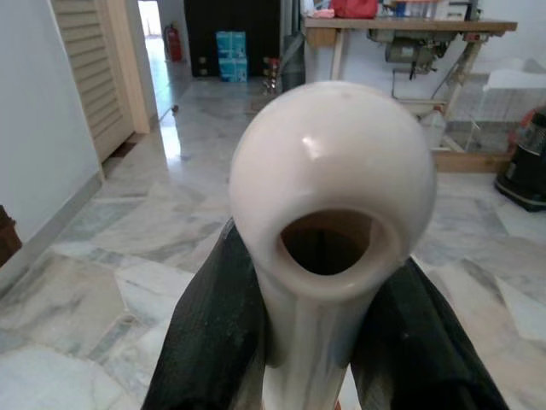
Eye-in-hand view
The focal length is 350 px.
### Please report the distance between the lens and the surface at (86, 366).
86.6 centimeters

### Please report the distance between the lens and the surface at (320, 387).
8.2 centimeters

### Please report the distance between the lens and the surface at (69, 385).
82.8 centimeters

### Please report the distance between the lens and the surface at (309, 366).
7.4 centimeters

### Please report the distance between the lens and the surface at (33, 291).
107.6 centimeters

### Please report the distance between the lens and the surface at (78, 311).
100.8 centimeters

